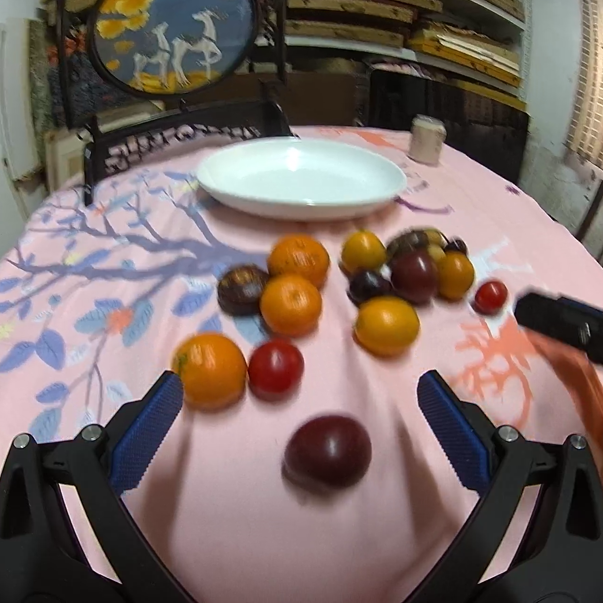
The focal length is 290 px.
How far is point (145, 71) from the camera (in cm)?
31.6
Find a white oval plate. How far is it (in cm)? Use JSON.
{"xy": [301, 182], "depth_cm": 35.7}
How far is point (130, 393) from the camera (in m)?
0.145
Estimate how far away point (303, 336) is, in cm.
18.5
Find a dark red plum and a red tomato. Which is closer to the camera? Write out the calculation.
Dark red plum: pixel (327, 453), depth ≈ 9.9 cm
Red tomato: pixel (276, 368), depth ≈ 14.3 cm
Comparison: 9.9 < 14.3
Answer: dark red plum
